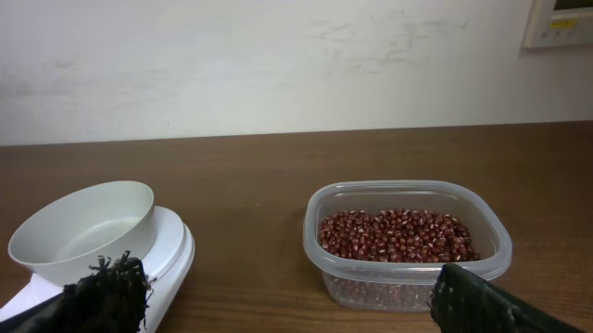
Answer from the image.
Let me know the depth of point (348, 215). Round it.
12 inches

What's the depth to point (76, 194)? Round it.
13 inches

Depth comparison between point (95, 309) and point (509, 131): which is farther?
Point (509, 131)

What's the camera's distance to point (494, 305)? Round it.
3 inches

Give me the range from the camera to point (338, 178). Round it.
18 inches

From this vantage point, how far off is point (410, 119)? Round it.
23 inches

Estimate the true distance between point (509, 131) and point (348, 215). Round it.
17 inches

Point (76, 194) to point (338, 178), how far? Round it.
13 inches

